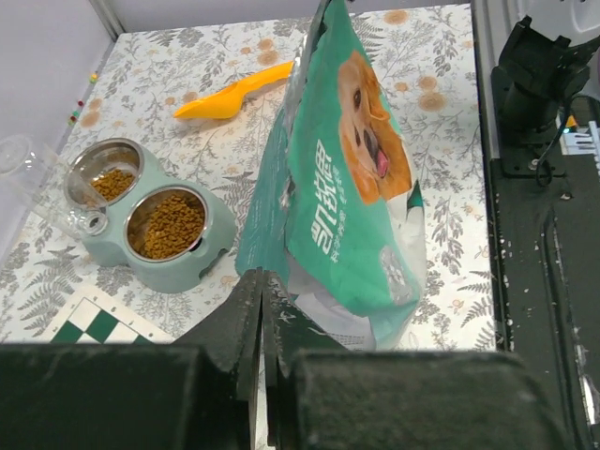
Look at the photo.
Input: Please compare point (417, 90) and point (468, 221) and say which is nearer to the camera.
Output: point (468, 221)
Input: In this picture, how far from the camera is point (402, 192)?
Output: 0.330 m
Input: What distance is there between point (402, 192) and point (468, 221)?
Output: 0.235 m
Input: How much distance separates the camera from point (41, 323)?
Output: 0.539 m
Input: is point (418, 165) nearer to camera compared to point (49, 396)
Write 1 for yes and 0 for no.
Output: 0
